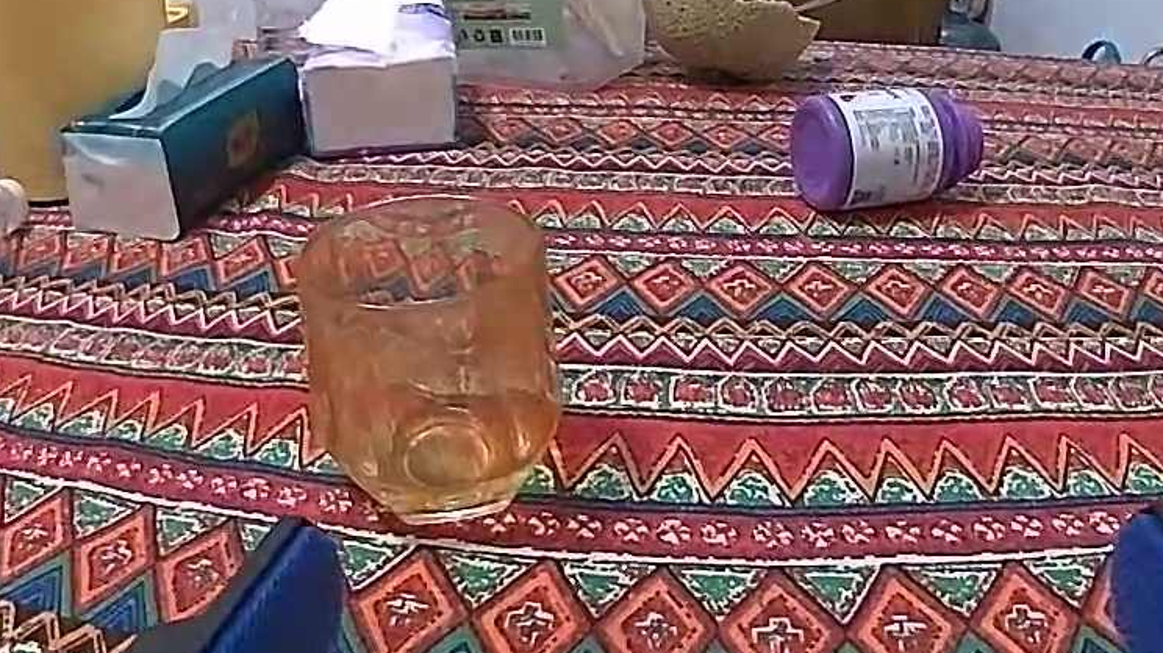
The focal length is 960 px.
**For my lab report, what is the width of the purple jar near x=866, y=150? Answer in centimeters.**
6.2cm.

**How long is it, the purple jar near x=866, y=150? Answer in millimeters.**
106mm.

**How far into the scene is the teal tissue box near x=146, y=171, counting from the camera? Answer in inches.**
17.5in.

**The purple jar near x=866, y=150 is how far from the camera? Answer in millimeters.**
490mm.

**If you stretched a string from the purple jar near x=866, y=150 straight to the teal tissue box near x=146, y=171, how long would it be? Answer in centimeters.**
38.2cm.

